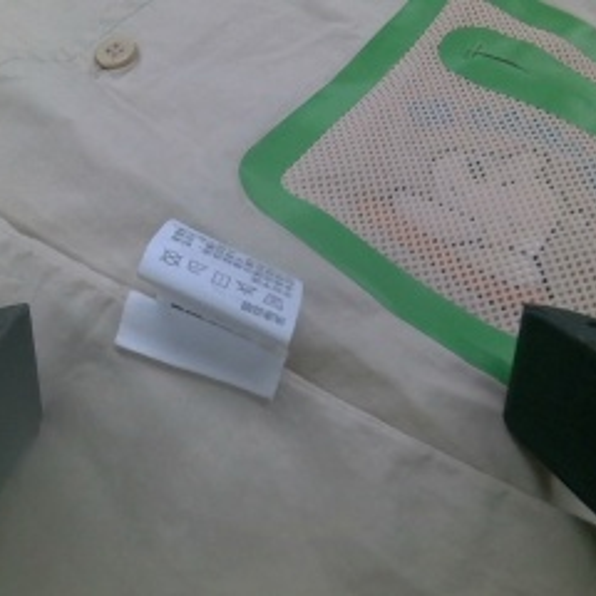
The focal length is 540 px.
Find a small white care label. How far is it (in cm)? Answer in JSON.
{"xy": [172, 329], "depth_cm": 10.0}
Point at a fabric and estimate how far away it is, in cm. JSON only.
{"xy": [358, 487], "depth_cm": 8.7}
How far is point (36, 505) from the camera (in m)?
0.09
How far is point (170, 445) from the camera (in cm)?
9.2
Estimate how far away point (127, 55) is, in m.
0.14
